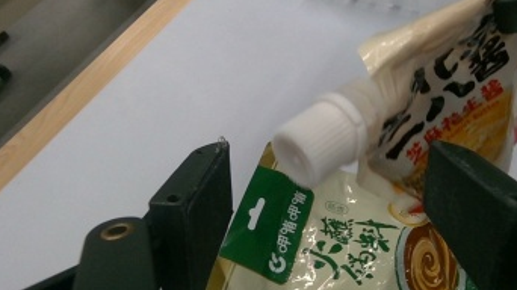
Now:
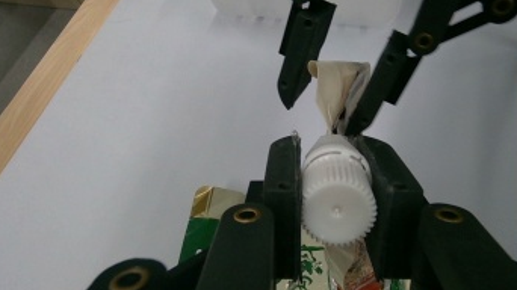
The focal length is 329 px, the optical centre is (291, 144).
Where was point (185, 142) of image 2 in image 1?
[260, 103]
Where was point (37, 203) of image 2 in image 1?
[112, 135]
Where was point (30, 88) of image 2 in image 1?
[126, 39]
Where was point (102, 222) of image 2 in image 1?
[167, 162]
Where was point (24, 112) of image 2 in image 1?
[117, 58]
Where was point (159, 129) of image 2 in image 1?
[237, 87]
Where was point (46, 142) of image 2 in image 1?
[131, 84]
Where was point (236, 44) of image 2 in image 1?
[326, 21]
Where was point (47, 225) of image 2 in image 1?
[117, 156]
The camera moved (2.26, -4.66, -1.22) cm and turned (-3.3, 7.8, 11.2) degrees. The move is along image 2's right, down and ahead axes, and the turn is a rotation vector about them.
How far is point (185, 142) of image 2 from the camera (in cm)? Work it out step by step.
Match in image 1: (260, 103)
Lens distortion: small
Corrected for the turn = (260, 103) rotated by (3.3, -7.8, -11.2) degrees = (204, 94)
Parallax in y = 94 - 142 = -48 px
Pixels from centre = 94 - 144 = -50 px
Depth = (focal length * move down - pixels from centre * move ahead) / parallax = (329 * (-4.66) - (-50) * (-1.22)) / (-48) = (-1533.14 - 61) / (-48) = -1594.14 / (-48) = 33.2 cm
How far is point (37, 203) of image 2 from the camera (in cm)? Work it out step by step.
Match in image 1: (112, 135)
Lens distortion: small
Corrected for the turn = (112, 135) rotated by (3.3, -7.8, -11.2) degrees = (49, 157)
Parallax in y = 157 - 203 = -46 px
Pixels from centre = 157 - 144 = 13 px
Depth = (focal length * move down - pixels from centre * move ahead) / parallax = (329 * (-4.66) - 13 * (-1.22)) / (-46) = (-1533.14 - (-15.86)) / (-46) = -1517.28 / (-46) = 33.0 cm
